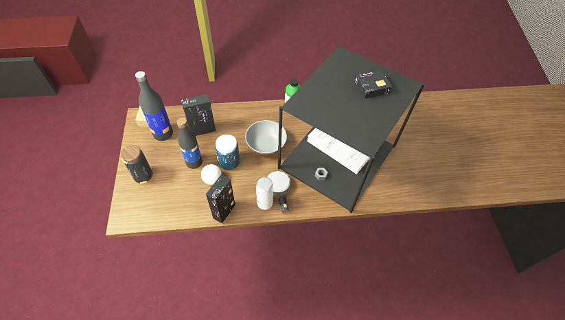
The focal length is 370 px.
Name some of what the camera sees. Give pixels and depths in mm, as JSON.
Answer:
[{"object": "box", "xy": [221, 198], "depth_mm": 1119}, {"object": "ball", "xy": [211, 174], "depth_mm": 1251}, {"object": "jar", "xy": [227, 152], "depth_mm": 1246}]

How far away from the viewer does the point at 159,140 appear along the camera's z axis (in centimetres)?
140.1

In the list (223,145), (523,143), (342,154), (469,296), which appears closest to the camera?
(223,145)

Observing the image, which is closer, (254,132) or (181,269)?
(254,132)

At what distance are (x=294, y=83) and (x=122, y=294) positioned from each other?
148.9cm

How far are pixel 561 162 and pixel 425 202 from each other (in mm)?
578

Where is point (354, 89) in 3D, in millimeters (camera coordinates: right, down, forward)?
(218, -213, 1125)

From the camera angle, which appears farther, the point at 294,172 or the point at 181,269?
the point at 181,269

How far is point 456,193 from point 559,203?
0.878 meters

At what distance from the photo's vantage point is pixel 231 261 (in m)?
2.117

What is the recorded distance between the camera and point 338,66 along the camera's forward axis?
3.869ft

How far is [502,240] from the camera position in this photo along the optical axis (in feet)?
7.325

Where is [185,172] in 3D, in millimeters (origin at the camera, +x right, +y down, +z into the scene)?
(-350, 45, 1328)

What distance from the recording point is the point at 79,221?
222.8 cm

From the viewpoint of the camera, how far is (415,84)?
114.5cm

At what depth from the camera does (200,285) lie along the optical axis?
2.038 m

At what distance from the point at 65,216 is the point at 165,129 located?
4.358 ft

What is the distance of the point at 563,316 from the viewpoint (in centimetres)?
199.6
